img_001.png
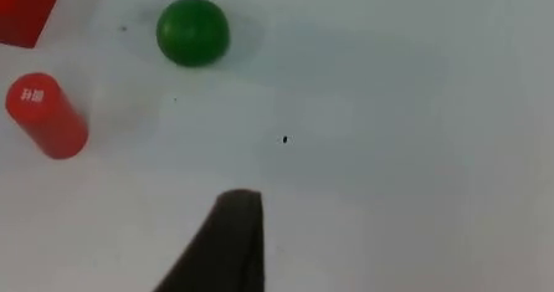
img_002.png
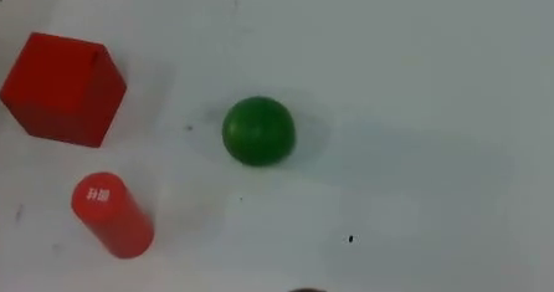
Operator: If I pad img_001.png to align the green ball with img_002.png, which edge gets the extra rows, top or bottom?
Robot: top
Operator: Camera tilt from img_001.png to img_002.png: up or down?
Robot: up
